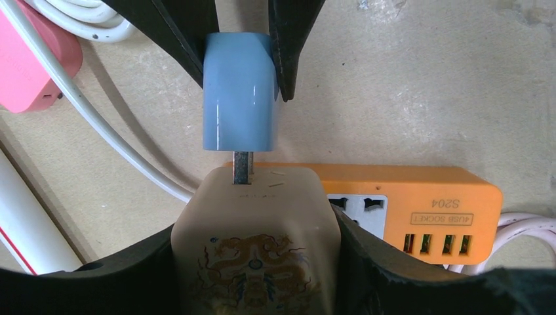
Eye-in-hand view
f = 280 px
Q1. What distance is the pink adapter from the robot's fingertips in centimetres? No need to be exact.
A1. 14 centimeters.

